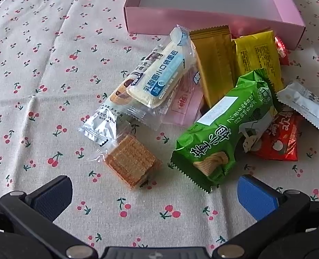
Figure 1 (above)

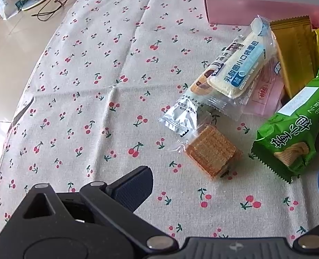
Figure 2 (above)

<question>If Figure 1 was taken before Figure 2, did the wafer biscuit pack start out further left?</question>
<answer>yes</answer>
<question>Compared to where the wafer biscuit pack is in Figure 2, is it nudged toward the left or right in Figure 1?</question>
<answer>left</answer>
